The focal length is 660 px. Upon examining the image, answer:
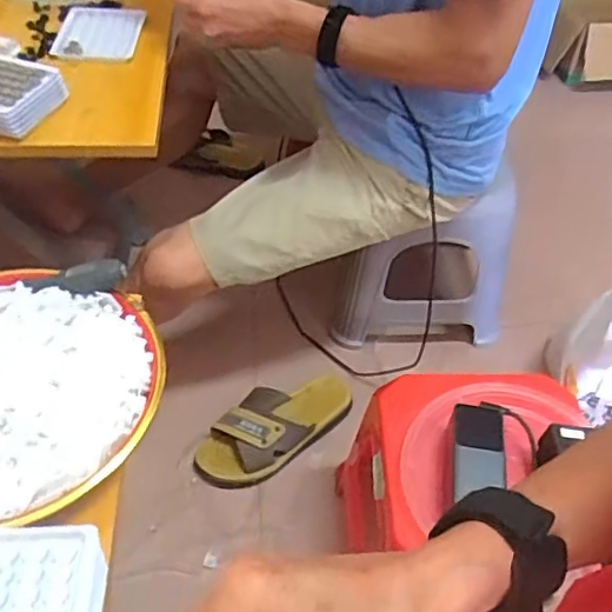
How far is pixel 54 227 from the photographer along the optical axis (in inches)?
52.37

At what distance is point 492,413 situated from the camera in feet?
2.29

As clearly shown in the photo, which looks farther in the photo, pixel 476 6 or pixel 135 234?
pixel 135 234

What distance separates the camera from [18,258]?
109.7 cm

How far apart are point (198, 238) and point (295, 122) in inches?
15.02

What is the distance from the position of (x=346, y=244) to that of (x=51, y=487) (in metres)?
0.56

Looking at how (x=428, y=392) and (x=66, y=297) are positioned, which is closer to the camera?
(x=66, y=297)

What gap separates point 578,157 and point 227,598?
1786mm

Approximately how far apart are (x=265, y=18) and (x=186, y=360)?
0.67 metres

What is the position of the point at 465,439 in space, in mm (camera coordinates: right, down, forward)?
(167, 140, 676)

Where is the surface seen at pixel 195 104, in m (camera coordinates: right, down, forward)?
(-0.213, -0.392, 1.303)

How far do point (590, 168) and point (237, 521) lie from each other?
1.40 meters

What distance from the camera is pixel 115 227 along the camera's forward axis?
1363mm

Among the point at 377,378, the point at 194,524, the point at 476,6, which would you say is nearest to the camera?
the point at 476,6

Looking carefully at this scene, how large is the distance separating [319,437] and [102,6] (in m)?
0.68

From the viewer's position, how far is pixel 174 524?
36.87 inches

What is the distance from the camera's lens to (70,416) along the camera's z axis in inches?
17.60

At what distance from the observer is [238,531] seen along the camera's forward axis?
947 mm

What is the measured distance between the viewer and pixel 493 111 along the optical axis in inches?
33.44

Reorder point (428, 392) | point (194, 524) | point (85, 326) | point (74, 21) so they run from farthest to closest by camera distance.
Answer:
1. point (194, 524)
2. point (74, 21)
3. point (428, 392)
4. point (85, 326)

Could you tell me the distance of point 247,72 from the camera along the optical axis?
3.512 ft

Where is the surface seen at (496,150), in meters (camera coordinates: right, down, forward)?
(0.260, -0.212, 0.893)

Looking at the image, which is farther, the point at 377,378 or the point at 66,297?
the point at 377,378
